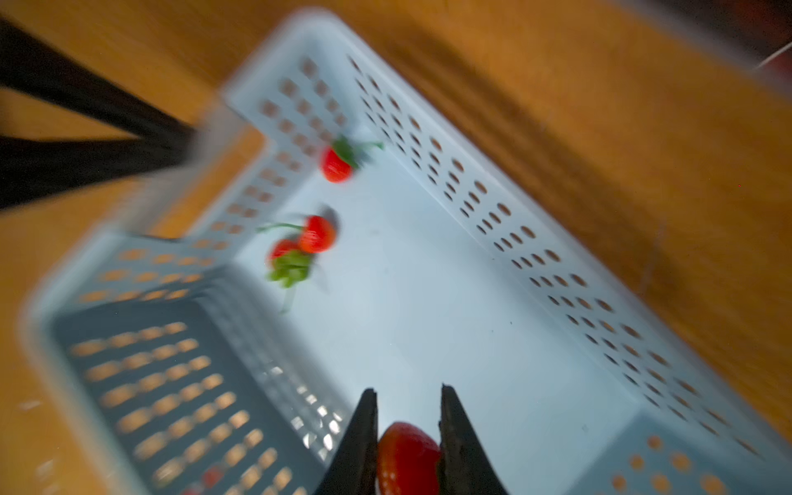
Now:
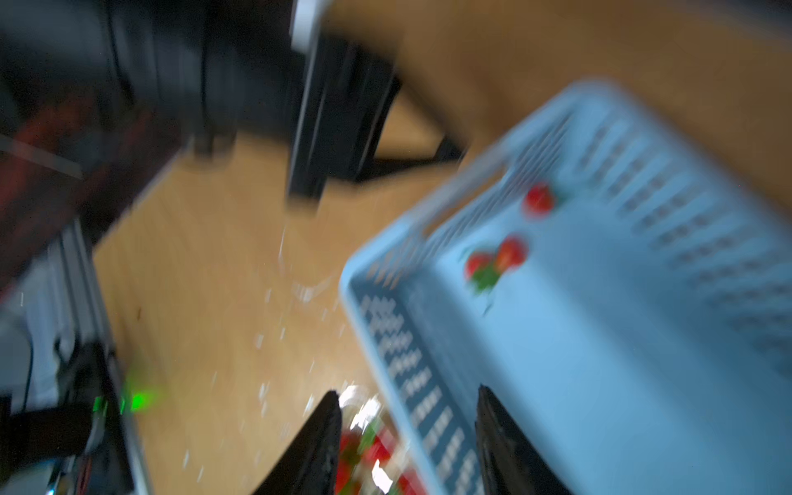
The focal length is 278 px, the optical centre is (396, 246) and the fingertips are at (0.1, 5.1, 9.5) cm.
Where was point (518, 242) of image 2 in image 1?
[323, 220]
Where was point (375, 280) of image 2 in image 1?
[118, 307]
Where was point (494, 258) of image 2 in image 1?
[297, 243]
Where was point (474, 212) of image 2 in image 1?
[250, 190]
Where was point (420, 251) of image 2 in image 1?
[186, 252]
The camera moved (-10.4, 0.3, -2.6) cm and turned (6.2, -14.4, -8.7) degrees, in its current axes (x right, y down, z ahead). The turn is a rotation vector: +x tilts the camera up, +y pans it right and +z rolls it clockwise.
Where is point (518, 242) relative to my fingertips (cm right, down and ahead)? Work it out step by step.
Match in image 1: (323, 220)
Lens distortion: small
Corrected for the turn = (323, 220) rotated by (-6.2, 14.4, 8.7) degrees = (397, 245)
Parallax in x = 397 - 518 = -121 px
Pixels from centre = 397 - 396 = 1 px
Depth = (focal length * move right - pixels from centre * move ahead) / parallax = (278 * (-10.4) - 1 * (-2.6)) / (-121) = (-2891.2 - (-2.6)) / (-121) = -2888.6 / (-121) = 23.9 cm
Right of the camera = (x - centre x) * depth / focal length = (518 - 396) * 23.9 / 278 = 10.5 cm
Down from the camera = (y - centre y) * depth / focal length = (242 - 246) * 23.9 / 278 = -0.3 cm
Offset = (right, down, depth) - fingertips = (10.5, -0.3, 23.9) - (0.1, 5.1, 9.5) = (10.4, -5.4, 14.4) cm
Between the fingers? no
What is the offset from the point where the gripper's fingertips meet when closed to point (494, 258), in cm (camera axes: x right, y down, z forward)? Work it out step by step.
Match in image 1: (297, 243)
Lens distortion: small
Corrected for the turn = (297, 243) rotated by (-6.2, 14.4, 8.7) degrees = (370, 263)
Parallax in x = 370 - 494 = -124 px
Pixels from centre = 370 - 396 = -26 px
Depth = (focal length * move right - pixels from centre * move ahead) / parallax = (278 * (-10.4) - (-26) * (-2.6)) / (-124) = (-2891.2 - 67.6) / (-124) = -2958.8 / (-124) = 23.9 cm
Right of the camera = (x - centre x) * depth / focal length = (494 - 396) * 23.9 / 278 = 8.4 cm
Down from the camera = (y - centre y) * depth / focal length = (258 - 246) * 23.9 / 278 = 1.0 cm
Offset = (right, down, depth) - fingertips = (8.4, 1.0, 23.9) - (0.1, 5.1, 9.5) = (8.3, -4.1, 14.4) cm
Between the fingers? no
